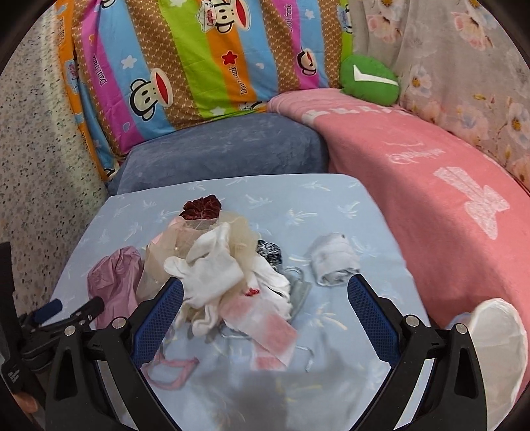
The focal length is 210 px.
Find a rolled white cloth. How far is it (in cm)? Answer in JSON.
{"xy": [335, 262], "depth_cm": 22.8}
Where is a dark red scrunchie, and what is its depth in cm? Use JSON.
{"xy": [202, 206], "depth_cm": 34.2}
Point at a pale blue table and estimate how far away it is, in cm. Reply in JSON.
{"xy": [331, 199], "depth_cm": 37.0}
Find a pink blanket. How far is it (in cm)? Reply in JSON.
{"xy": [431, 186], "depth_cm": 31.6}
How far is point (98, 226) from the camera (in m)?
0.378
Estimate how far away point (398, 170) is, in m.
0.377
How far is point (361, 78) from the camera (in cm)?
80.5
